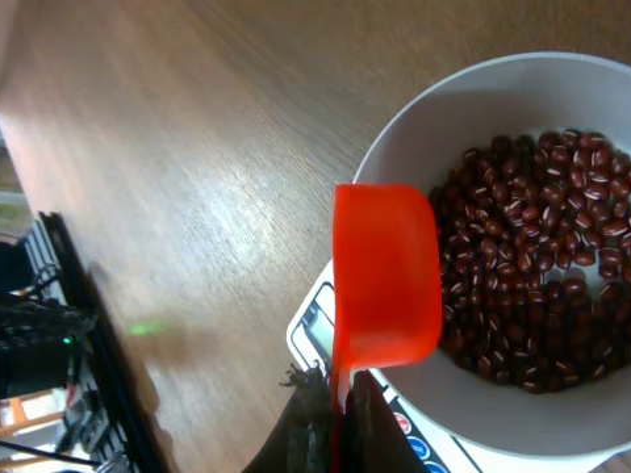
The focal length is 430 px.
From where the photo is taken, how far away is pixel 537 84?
132 millimetres

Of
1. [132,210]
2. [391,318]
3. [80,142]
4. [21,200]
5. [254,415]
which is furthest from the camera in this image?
[21,200]

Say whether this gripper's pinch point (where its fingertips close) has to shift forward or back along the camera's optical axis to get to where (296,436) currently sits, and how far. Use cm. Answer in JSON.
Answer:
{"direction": "back", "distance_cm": 3.1}

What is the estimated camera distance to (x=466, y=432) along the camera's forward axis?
131mm

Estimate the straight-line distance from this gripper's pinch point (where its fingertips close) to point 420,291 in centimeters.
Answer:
2.8

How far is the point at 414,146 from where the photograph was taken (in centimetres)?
16.3

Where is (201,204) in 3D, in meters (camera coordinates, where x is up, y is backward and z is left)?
(0.027, -0.371, 0.096)

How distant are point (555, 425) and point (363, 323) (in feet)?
0.264

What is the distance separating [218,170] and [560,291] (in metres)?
0.277

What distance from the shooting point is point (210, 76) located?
0.367m

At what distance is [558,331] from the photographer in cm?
14.8

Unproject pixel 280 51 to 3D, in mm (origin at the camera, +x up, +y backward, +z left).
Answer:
(135, -313, 25)

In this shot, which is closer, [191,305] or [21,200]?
[191,305]

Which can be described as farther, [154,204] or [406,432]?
[154,204]

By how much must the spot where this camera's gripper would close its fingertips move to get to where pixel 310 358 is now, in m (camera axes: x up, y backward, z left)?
(-0.040, -0.170, 0.009)

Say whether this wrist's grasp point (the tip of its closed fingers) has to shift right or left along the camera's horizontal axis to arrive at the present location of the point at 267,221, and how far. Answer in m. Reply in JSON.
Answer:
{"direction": "left", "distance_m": 0.041}

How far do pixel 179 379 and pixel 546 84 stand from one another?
36.5 cm

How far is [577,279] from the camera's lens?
0.487 ft

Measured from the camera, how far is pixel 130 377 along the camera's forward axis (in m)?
0.443

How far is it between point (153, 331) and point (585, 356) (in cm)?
37.4

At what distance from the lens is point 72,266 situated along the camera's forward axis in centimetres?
53.2

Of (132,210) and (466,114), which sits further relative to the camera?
(132,210)

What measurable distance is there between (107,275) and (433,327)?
0.464m

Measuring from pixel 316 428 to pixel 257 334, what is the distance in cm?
26.1

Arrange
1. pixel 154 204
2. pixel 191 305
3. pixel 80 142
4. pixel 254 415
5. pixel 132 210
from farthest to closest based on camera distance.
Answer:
pixel 80 142, pixel 132 210, pixel 154 204, pixel 191 305, pixel 254 415

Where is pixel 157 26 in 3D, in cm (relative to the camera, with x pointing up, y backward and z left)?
(20.6, -42.8, 15.5)

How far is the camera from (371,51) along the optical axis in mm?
261
